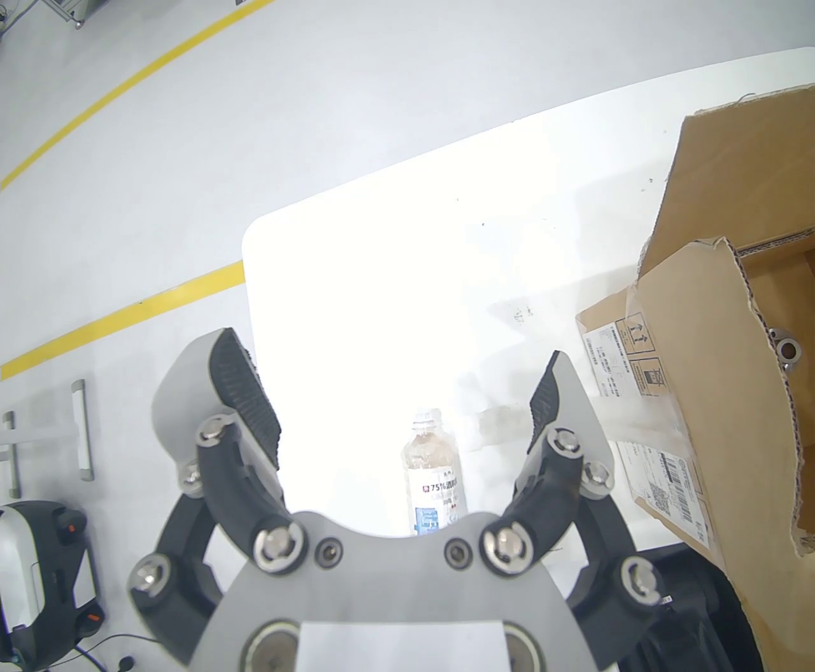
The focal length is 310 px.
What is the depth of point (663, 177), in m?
0.376
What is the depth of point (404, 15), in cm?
118.5
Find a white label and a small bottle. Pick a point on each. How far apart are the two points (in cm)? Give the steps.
White label: at (434, 489), depth ≈ 34.2 cm
Small bottle: at (431, 462), depth ≈ 35.6 cm
Difference in the image plane ≈ 2.4 cm
Depth difference = 35.6 - 34.2 = 1.4 cm
Distance = √(difference in the image plane² + depth difference²) = √(2.4² + 1.4²) = 2.8 cm
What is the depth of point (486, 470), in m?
0.392
